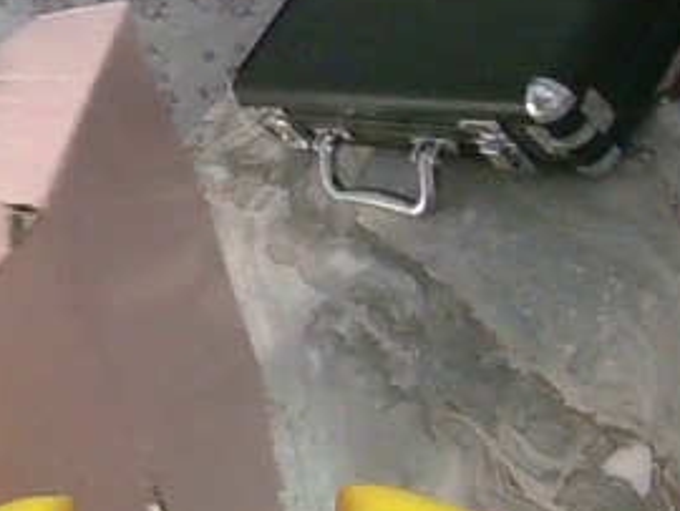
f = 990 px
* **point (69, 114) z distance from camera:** 194 mm
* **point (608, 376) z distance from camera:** 436 mm
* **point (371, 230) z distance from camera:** 596 mm
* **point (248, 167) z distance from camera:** 738 mm
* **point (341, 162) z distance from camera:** 650 mm
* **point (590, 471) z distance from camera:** 416 mm
